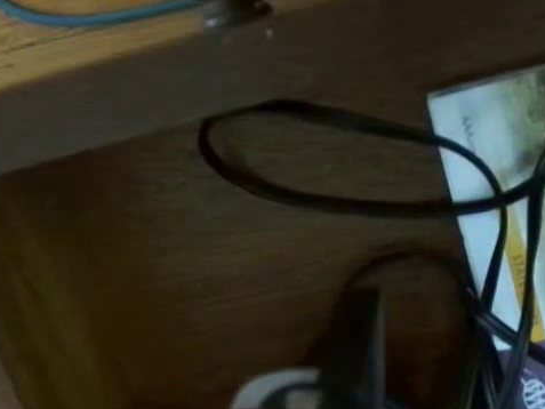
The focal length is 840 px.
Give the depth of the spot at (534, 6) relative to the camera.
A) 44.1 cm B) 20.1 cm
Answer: B) 20.1 cm
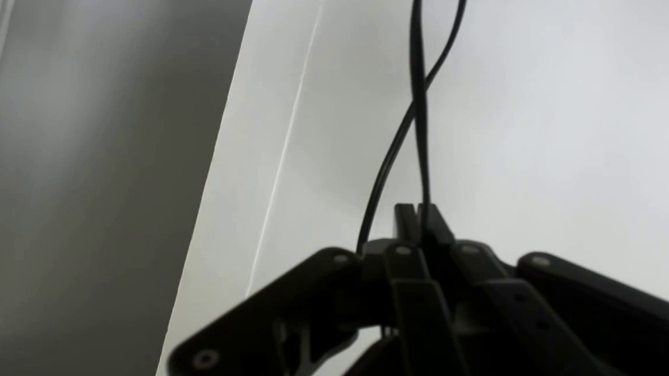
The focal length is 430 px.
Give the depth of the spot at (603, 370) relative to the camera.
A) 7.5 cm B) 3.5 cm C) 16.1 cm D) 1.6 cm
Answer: A) 7.5 cm
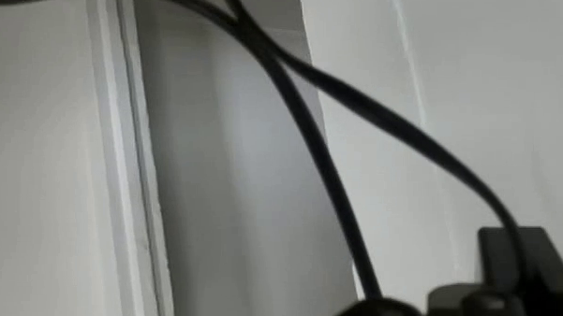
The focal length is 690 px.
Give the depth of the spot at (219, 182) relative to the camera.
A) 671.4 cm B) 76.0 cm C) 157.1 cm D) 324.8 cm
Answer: C) 157.1 cm
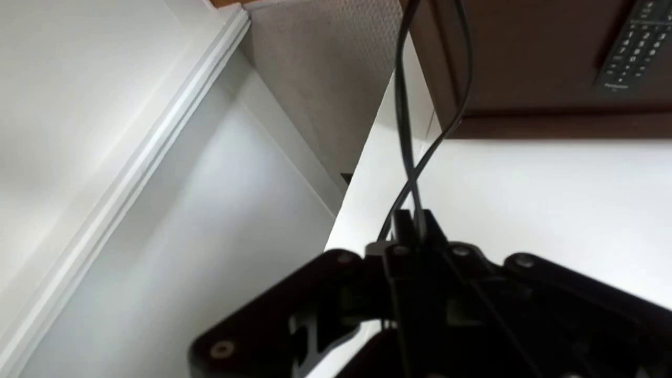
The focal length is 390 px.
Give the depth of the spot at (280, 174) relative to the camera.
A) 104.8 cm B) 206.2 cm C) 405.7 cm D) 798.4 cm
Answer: B) 206.2 cm
